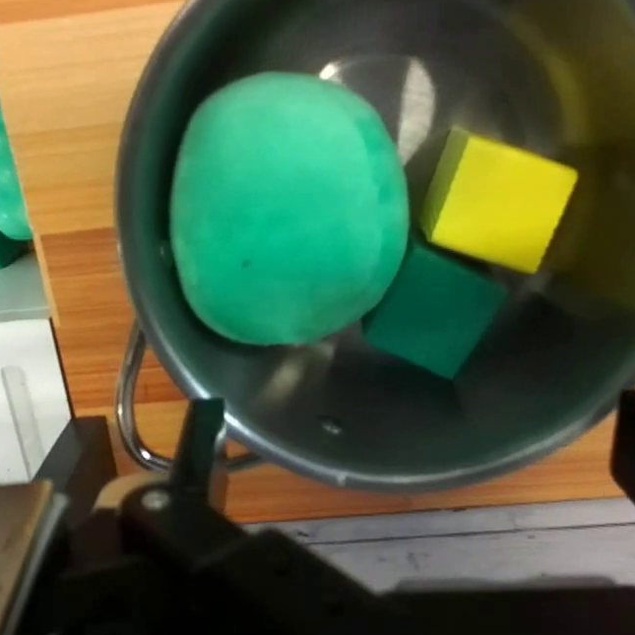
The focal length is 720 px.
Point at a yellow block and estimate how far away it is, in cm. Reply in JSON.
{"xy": [507, 205], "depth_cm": 19.4}
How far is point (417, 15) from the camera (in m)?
0.191
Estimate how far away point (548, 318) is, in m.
0.211
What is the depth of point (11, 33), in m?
0.209
